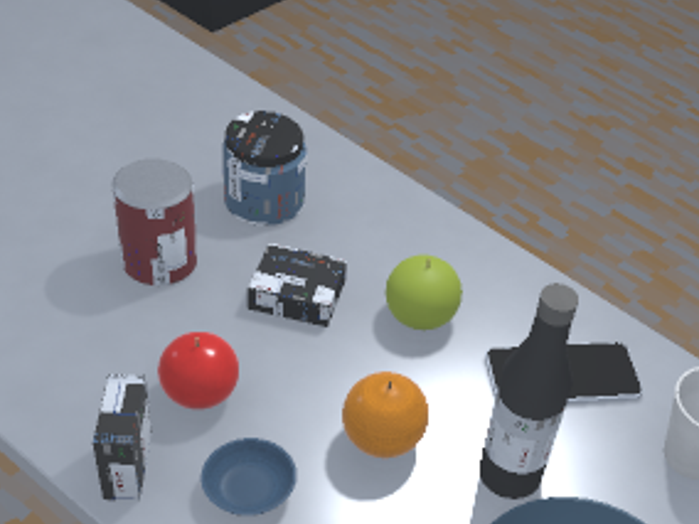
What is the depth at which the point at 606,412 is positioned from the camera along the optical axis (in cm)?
104.2

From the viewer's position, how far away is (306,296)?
3.582 feet

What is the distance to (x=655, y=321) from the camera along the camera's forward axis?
7.695 ft

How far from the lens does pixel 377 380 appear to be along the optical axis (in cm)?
96.5

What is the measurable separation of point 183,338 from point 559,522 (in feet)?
1.225

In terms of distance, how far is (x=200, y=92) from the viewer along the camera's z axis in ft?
4.517

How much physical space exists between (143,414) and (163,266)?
8.12 inches

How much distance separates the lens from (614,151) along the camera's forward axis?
2787 mm

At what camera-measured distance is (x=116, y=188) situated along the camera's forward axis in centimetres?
107.0

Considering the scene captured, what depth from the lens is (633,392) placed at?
1.052 metres

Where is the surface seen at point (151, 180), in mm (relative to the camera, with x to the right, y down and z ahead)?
(-185, -76, 1080)

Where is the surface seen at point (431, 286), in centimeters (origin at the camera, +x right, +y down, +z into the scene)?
(8.3, 2.5, 106.1)

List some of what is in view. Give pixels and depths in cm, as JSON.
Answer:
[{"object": "bowl", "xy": [249, 476], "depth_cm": 96.4}, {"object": "bottle", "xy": [530, 399], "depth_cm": 86.8}]
